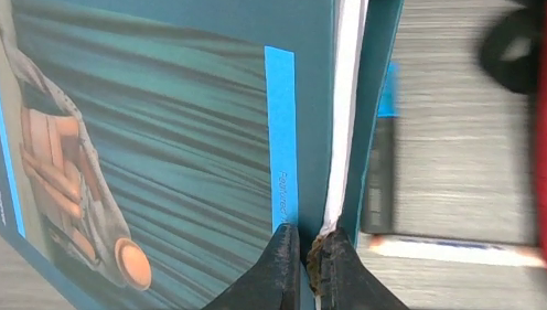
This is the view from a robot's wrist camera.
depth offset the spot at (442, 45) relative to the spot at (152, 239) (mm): 99
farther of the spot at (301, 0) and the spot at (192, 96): spot at (192, 96)
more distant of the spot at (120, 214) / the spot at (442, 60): spot at (442, 60)
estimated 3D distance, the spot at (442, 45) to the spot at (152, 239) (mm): 203
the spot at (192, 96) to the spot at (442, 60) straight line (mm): 190
